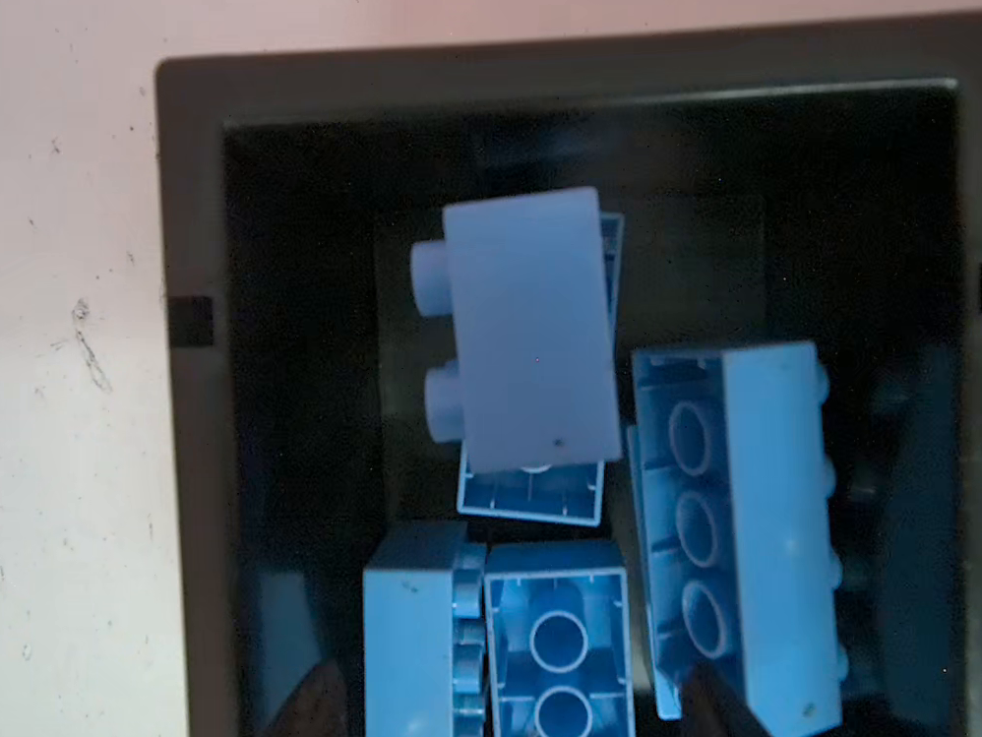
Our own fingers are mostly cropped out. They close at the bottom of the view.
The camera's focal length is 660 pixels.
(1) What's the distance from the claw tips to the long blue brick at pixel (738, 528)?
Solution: 1.9 inches
